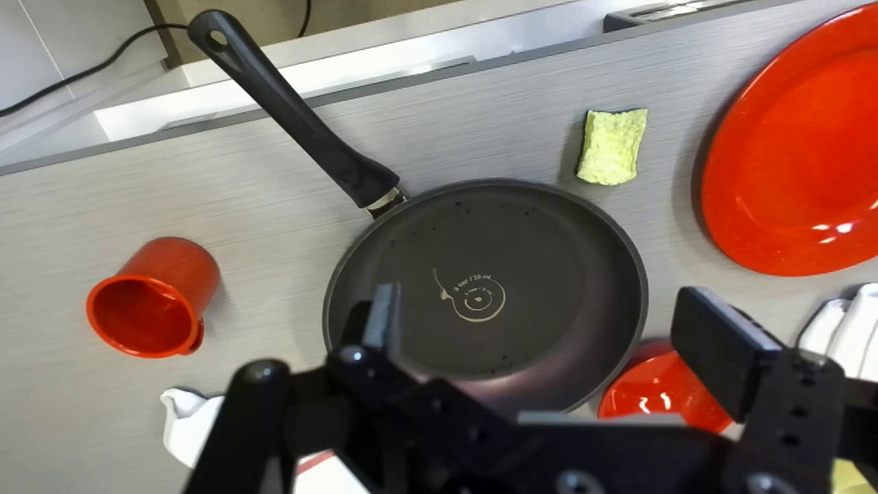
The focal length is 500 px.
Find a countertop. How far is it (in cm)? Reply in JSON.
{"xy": [282, 206], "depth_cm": 47.9}
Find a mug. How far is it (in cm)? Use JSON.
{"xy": [155, 298], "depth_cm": 49.8}
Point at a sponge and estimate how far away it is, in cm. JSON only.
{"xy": [612, 147], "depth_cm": 44.5}
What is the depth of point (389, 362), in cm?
11.4
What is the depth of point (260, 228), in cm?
48.8
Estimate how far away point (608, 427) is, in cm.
9.7
